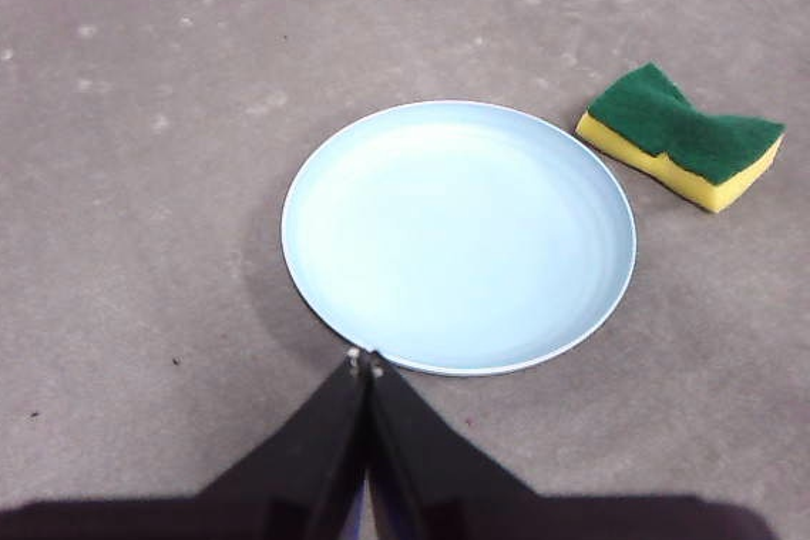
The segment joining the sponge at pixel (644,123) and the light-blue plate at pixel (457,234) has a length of 14.3 cm.
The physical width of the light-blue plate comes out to 20.3 cm.
